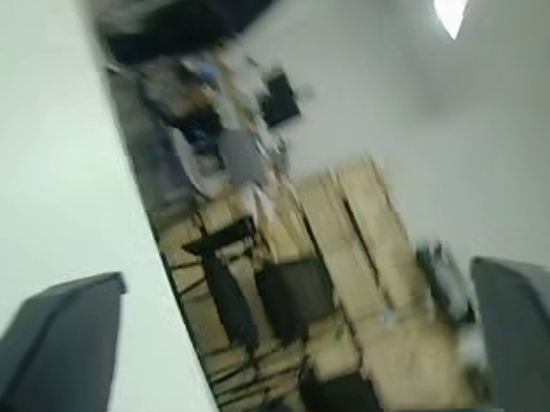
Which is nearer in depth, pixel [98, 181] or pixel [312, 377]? Pixel [98, 181] is closer to the camera.
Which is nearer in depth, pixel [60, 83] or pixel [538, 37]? Pixel [60, 83] is closer to the camera.
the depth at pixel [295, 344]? Roughly 2.94 m.
